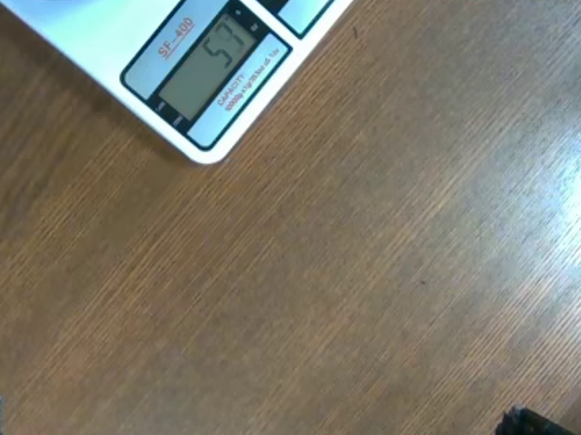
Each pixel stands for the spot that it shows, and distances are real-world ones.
Distance (point (156, 35), point (249, 67)) ... 47 millimeters
line length point (131, 44) to point (491, 404) ... 265 millimeters
lens-to-point (491, 404) distance ... 292 millimeters
camera range to point (249, 67) ... 265 millimeters
which nearer point (131, 44) vs point (432, 82) ... point (131, 44)
distance between point (419, 386) and point (360, 288) ... 63 millimeters
range to point (156, 35) ... 255 millimeters
